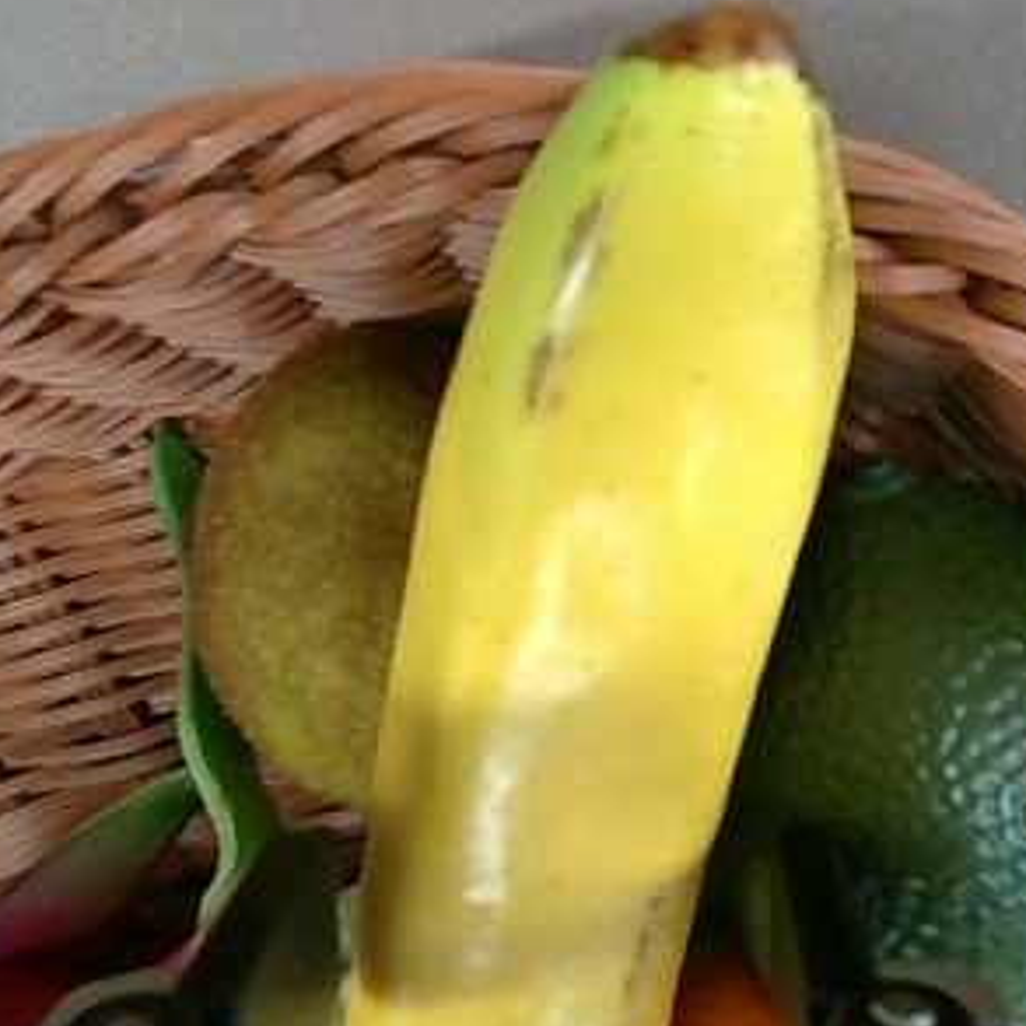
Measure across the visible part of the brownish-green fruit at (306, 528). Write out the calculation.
Actual size ≈ 5.8 cm
Endpoints: (262, 762), (343, 332)
Size in the image = √((343 - 262)² + (762 - 332)²) = 438 px
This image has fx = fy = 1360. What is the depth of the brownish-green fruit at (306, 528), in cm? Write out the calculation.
Distance from the camera = focal length × actual size / size in the image = 1360 × 5.8 / 438 = 18.0 cm
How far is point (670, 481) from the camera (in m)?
0.116
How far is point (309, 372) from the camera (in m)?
0.174
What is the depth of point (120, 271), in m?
0.155
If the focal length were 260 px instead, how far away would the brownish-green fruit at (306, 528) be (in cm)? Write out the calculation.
Distance from the camera = focal length × actual size / size in the image = 260 × 5.8 / 438 = 3.4 cm
